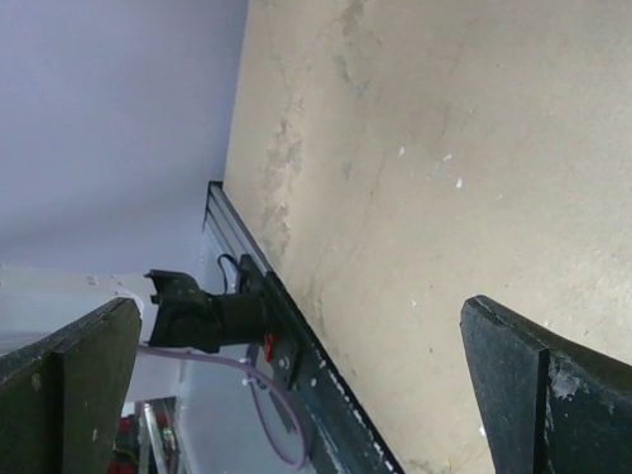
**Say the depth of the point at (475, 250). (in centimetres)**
36.0 centimetres

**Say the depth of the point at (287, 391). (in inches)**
24.6 inches

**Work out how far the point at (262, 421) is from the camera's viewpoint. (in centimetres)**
69.6 centimetres

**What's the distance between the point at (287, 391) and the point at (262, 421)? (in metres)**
0.101 metres

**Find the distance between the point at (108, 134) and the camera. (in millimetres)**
772 millimetres

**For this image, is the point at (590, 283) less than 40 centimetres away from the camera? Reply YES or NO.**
YES

